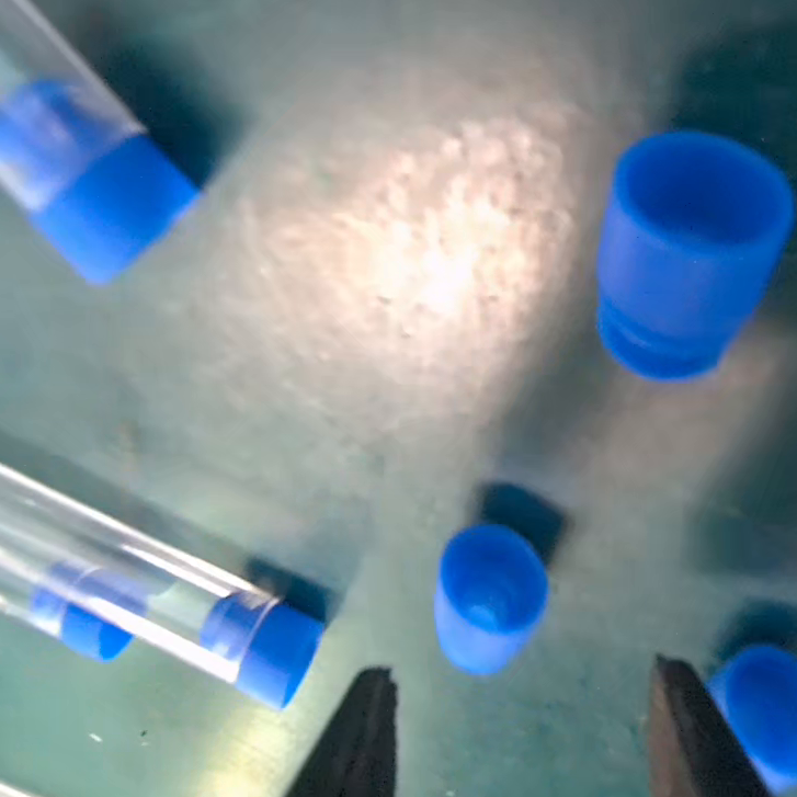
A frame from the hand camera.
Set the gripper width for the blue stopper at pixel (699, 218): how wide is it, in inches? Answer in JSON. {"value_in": 0.5}
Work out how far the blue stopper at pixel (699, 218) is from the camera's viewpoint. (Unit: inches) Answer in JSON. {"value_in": 2.3}
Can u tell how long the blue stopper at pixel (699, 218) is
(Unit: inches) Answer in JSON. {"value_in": 0.8}
